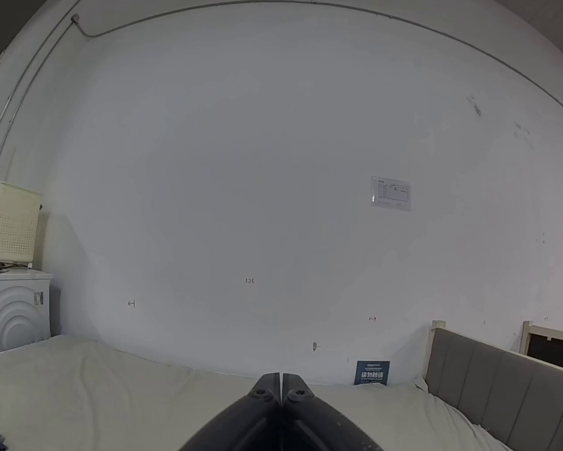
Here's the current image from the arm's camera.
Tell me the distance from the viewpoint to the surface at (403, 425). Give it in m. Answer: I'd estimate 0.586m.
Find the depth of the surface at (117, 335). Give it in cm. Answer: The surface at (117, 335) sits about 110.5cm away.
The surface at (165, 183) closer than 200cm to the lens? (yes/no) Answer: Yes.
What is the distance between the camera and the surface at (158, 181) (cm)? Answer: I'd say 127.6cm.
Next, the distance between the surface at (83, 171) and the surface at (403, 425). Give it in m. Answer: Estimated: 2.163m.
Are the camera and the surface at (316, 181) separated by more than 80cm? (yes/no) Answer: Yes.
